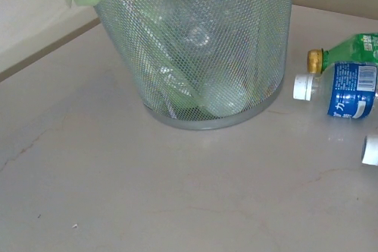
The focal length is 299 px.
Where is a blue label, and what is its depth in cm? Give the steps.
Position in the image: (364, 88)
Edges: (350, 116), (356, 63)
Apparent size = sqrt((356 - 350)^2 + (116 - 63)^2) = 53 px
True size: about 5.8 cm
Depth = focal length * true size / apparent size = 299 * 5.8 / 53 = 32.7 cm
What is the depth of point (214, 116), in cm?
36.6
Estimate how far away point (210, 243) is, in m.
0.285
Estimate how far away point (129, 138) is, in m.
0.388
